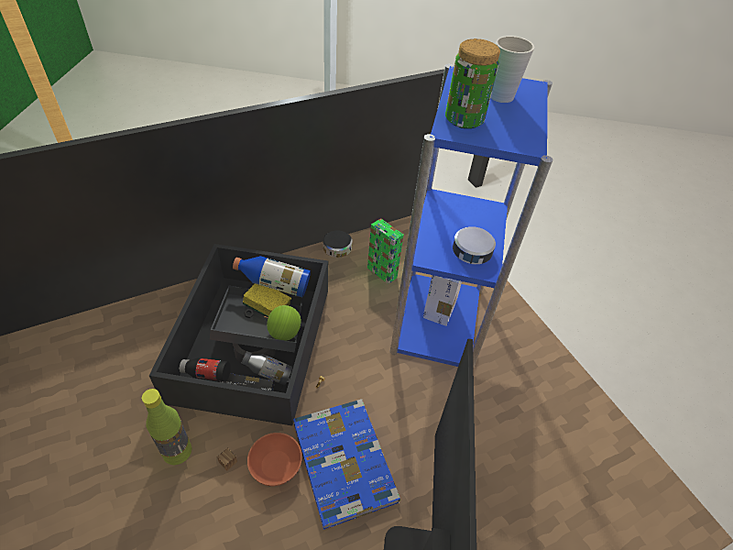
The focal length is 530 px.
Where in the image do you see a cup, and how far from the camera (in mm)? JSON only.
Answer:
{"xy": [510, 66], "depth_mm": 897}

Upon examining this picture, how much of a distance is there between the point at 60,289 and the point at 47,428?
42.1cm

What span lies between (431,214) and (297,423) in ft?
1.796

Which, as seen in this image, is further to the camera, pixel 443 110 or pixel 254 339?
pixel 254 339

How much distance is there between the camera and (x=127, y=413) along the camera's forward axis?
3.841ft

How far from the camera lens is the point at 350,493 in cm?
106.0

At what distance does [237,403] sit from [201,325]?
28.3 cm

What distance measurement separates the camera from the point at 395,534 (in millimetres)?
1024

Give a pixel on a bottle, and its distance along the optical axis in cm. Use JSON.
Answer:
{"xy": [166, 429], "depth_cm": 99.8}

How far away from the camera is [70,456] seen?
1.101 m

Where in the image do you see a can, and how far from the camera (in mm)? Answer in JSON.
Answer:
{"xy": [474, 245], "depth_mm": 1086}

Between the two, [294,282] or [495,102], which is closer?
[495,102]

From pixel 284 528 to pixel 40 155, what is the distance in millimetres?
938

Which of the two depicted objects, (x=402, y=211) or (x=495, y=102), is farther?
(x=402, y=211)

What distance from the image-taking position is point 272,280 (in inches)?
50.28

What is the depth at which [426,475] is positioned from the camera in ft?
3.664

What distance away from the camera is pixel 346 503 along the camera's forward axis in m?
1.047

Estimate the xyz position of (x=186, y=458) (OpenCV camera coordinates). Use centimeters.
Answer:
(-37.6, 38.4, 110.7)

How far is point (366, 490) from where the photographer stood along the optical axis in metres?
1.066

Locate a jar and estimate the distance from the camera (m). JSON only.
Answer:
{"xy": [472, 82], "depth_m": 0.823}

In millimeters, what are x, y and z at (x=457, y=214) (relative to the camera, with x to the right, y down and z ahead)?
(207, -138, 1203)
